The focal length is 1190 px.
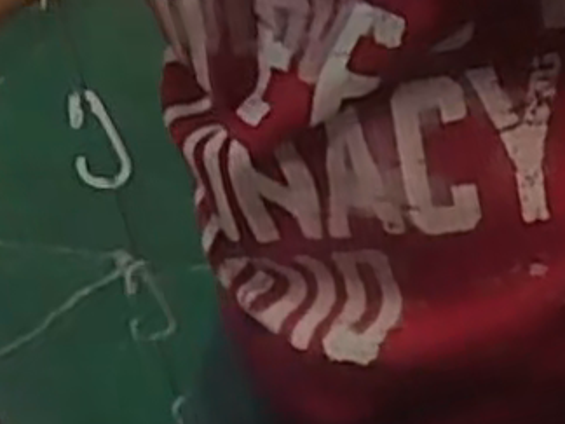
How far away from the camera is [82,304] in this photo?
6.324ft

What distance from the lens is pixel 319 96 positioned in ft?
1.321

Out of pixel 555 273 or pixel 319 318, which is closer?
pixel 555 273

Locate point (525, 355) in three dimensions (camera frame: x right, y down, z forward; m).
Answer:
(0.087, 0.051, 0.420)

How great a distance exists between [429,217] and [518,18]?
8.0cm

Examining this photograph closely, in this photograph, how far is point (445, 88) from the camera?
41.5cm

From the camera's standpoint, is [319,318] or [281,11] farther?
[319,318]

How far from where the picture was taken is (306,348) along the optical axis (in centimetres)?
47.6

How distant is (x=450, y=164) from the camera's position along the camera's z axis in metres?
0.421

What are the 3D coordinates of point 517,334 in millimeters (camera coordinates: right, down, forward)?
(84, 44, 418)

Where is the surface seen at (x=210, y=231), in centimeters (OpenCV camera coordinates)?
(-3.0, 0.8, 50.4)

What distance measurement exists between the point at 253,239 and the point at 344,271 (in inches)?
1.47

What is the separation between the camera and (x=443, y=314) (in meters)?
0.438

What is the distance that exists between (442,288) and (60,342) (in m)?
1.484

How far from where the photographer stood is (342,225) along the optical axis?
445mm

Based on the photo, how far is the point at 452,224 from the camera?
0.428 meters

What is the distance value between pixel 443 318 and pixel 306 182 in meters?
0.073

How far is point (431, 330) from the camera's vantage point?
43.9 centimetres

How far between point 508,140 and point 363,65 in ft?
0.195

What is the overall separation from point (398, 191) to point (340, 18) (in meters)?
0.068

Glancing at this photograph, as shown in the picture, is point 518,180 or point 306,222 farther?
point 306,222
